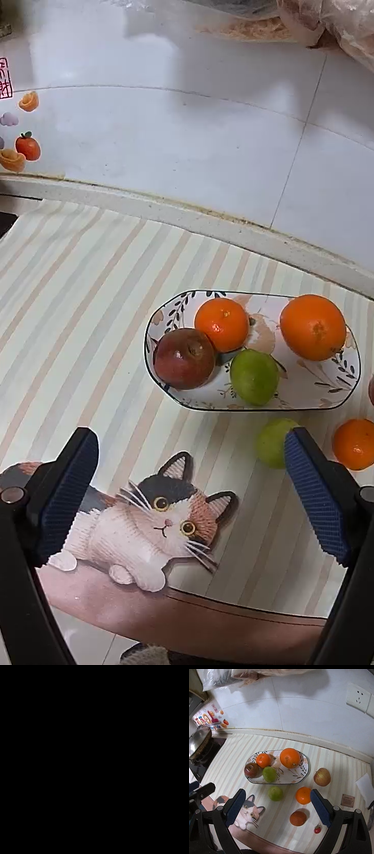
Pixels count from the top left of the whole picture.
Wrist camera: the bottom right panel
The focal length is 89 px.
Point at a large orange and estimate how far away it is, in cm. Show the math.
Position in the image: (290, 758)
Opposite edges: (282, 750), (297, 765)
Size in the image = sqrt((297 - 282)**2 + (765 - 750)**2) = 21 px
Real size ~ 7.9 cm
Depth = focal length * real size / size in the image = 89 * 7.9 / 21 = 33.5 cm
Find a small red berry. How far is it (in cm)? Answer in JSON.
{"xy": [317, 830], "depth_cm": 21.7}
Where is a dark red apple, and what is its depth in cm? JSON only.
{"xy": [251, 770], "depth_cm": 32.8}
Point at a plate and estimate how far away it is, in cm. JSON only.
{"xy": [304, 768], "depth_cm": 33.9}
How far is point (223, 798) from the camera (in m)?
0.354
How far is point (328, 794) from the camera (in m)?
0.289
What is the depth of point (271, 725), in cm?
42.6
